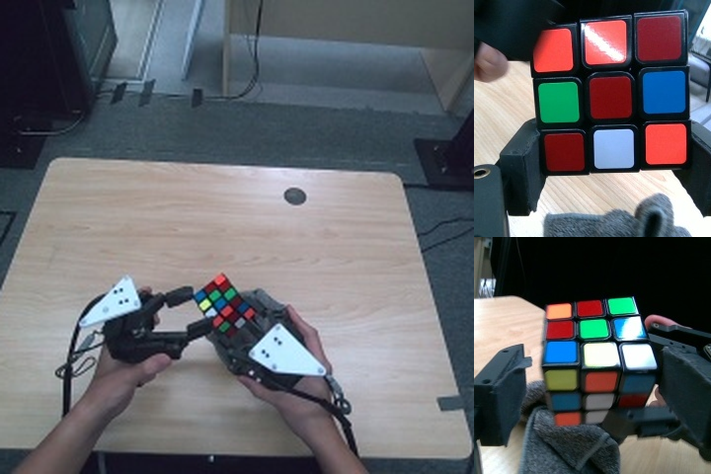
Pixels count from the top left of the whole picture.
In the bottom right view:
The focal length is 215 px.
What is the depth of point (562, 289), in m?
1.363
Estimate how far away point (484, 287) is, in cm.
186.8
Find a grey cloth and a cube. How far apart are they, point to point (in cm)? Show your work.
Grey cloth: at (570, 444), depth ≈ 20.3 cm
Cube: at (594, 356), depth ≈ 11.1 cm
Offset in the image plane ≈ 8.6 cm
Depth offset = 20.3 - 11.1 = 9.2 cm
Straight-line distance = √(offset in the image plane² + depth offset²) = √(8.6² + 9.2²) = 12.6 cm
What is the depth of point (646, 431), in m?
0.130
